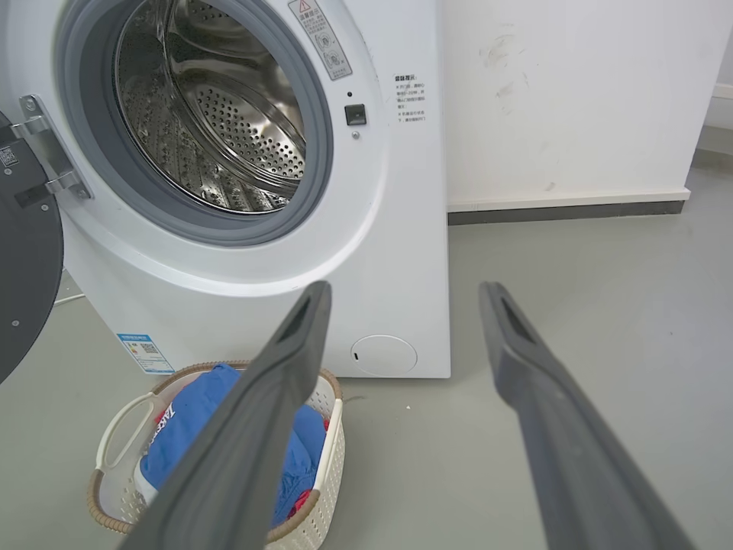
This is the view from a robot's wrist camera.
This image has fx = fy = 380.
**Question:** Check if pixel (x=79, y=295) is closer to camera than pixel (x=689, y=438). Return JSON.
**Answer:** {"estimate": false}

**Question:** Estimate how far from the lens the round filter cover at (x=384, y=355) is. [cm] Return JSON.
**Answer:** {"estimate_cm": 64.7}

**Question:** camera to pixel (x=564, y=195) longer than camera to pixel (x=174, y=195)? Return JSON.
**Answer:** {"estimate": true}

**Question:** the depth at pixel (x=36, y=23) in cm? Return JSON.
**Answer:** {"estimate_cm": 42.8}

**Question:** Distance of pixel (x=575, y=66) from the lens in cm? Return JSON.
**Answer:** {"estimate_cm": 84.3}

